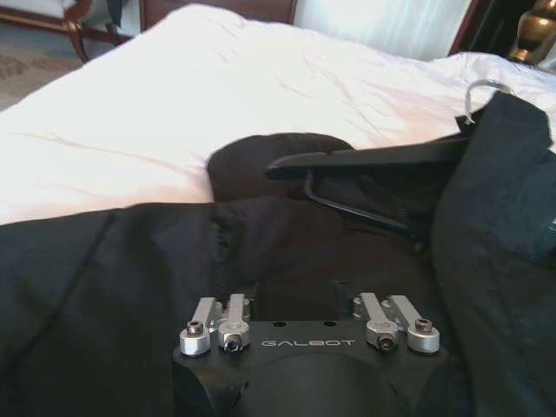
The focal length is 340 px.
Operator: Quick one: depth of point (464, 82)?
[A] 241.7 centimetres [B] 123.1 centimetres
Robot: B
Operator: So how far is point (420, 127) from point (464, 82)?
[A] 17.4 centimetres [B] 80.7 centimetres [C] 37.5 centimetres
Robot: B
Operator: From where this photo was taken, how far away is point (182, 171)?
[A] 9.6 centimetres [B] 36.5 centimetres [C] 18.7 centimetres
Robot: B
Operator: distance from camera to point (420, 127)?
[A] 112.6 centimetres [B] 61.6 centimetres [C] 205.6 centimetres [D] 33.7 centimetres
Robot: B
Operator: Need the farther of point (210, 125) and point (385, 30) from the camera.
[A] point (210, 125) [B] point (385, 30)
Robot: B
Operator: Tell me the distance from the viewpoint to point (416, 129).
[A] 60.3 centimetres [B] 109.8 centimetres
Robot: A
